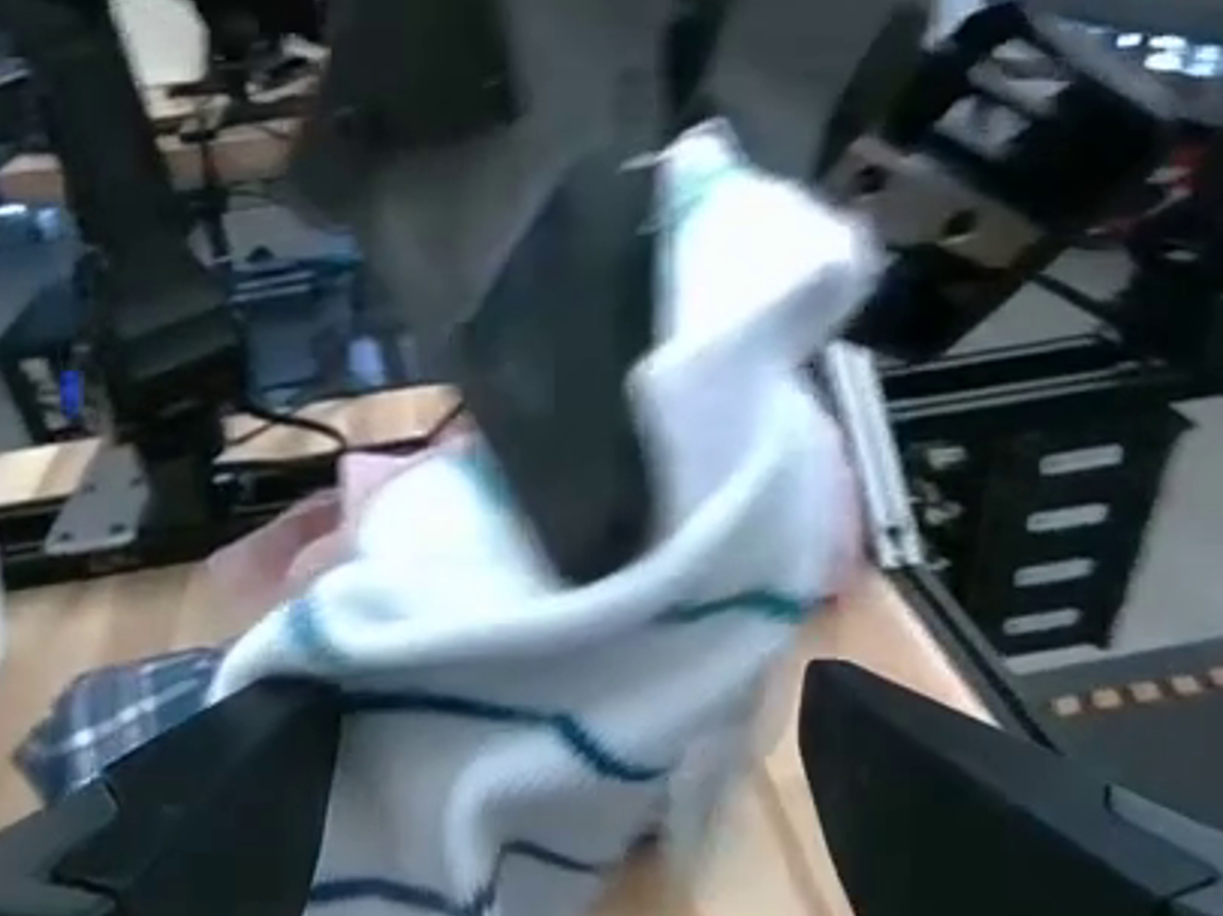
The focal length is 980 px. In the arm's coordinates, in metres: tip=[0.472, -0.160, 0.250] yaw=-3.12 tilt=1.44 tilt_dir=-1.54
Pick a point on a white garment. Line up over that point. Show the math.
White garment: pixel (546, 739)
Going straight down, the gripper lands at: (574, 707)
Gap right in the image ≈ -0.003 m
Gap up in the image ≈ -0.018 m
Image right, in the arm's axes = (cos(yaw), sin(yaw)) = (cos(-3.12), sin(-3.12)) = (-1.000, -0.022)
Image up, in the arm's axes = (-sin(yaw), cos(yaw)) = (0.022, -1.000)
Move = gap right × image right + gap up × image up = -0.003 × (-1.000, -0.022) + (-0.018) × (0.022, -1.000) = (0.003, 0.018) m
Target = tip + move = (0.472, -0.160) + (0.003, 0.018) = (0.475, -0.142) m
Distance to move = √(0.003² + 0.018²) = 0.018 m
Lined up to begin with (within 0.02 m)? 0.018 < 0.02, so yes
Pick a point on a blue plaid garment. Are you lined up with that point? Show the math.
Blue plaid garment: pixel (125, 703)
Going straight down, the gripper lands at: (574, 707)
Gap right in the image ≈ -0.150 m
Gap up in the image ≈ 0.184 m
Image right, in the arm's axes = (cos(yaw), sin(yaw)) = (cos(-3.12), sin(-3.12)) = (-1.000, -0.022)
Image up, in the arm's axes = (-sin(yaw), cos(yaw)) = (0.022, -1.000)
Move = gap right × image right + gap up × image up = -0.150 × (-1.000, -0.022) + 0.184 × (0.022, -1.000) = (0.154, -0.181) m
Target = tip + move = (0.472, -0.160) + (0.154, -0.181) = (0.626, -0.341) m
Distance to move = √(0.154² + (-0.181)²) = 0.238 m
Lined up (within 0.02 m)? 0.238 ≥ 0.02, so no
